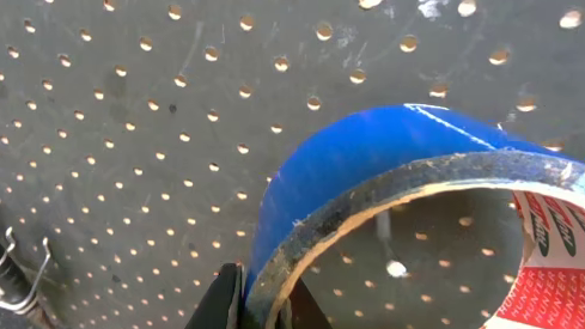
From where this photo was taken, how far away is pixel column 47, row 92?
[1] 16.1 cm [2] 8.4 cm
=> [1]
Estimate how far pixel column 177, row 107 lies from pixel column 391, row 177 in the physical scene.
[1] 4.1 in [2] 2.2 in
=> [1]
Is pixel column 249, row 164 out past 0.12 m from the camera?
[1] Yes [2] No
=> [1]
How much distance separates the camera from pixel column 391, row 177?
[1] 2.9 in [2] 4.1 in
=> [1]
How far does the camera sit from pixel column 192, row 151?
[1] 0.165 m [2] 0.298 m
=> [1]
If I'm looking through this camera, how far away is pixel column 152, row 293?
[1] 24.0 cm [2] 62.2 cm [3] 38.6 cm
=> [1]
